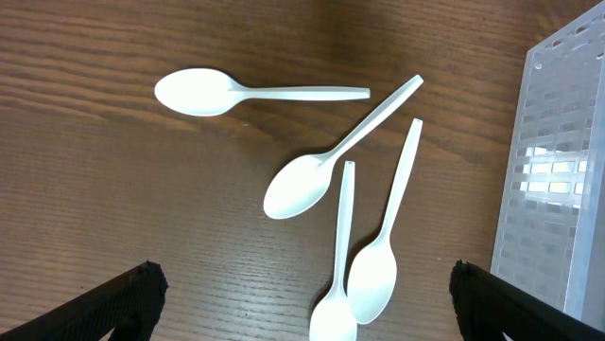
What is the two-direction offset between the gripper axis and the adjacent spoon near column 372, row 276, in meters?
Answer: It's 0.06 m right and 0.11 m down in the gripper's frame.
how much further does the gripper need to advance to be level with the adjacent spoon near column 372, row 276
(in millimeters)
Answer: Close to 114 mm.
